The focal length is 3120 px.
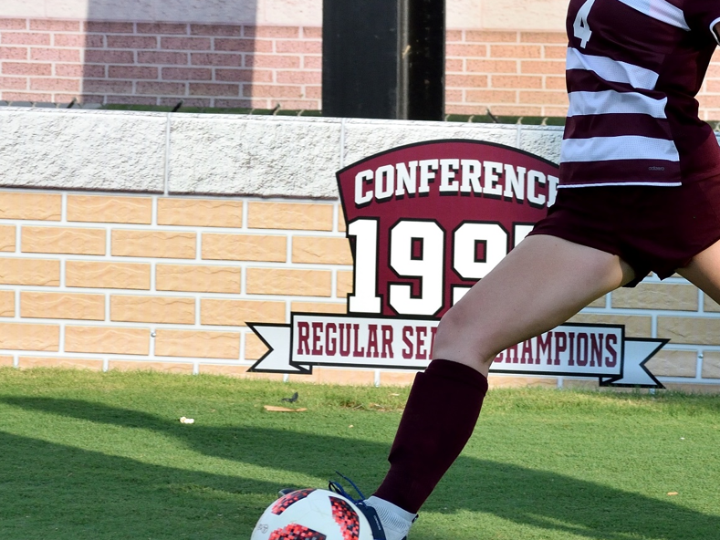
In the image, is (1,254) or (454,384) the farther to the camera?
(1,254)

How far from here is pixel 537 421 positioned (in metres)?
13.2

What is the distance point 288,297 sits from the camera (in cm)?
1420

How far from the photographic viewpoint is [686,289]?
1394 centimetres

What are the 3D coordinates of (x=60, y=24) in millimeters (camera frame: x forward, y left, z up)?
(18124, 1728, 1421)

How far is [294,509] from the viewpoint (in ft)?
26.0

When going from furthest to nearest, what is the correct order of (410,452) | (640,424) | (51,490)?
1. (640,424)
2. (51,490)
3. (410,452)

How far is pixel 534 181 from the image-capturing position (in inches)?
548

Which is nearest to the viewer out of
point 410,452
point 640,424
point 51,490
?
point 410,452

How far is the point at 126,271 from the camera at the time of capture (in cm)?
1436

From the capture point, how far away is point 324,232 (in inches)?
556

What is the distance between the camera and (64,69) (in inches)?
717

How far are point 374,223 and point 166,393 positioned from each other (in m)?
1.20

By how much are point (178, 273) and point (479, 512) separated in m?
4.39

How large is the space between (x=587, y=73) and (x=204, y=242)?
243 inches

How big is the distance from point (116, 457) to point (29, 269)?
10.5ft

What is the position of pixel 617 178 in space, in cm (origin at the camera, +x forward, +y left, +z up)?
(808, -67, 24)

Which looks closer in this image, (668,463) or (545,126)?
(668,463)

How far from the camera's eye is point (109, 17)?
17971 millimetres

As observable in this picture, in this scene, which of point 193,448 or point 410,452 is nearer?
point 410,452

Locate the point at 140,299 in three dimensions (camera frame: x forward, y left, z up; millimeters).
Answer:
(14386, 1004, -136)

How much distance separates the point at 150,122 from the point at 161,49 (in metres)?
3.40

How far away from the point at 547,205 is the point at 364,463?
272 centimetres
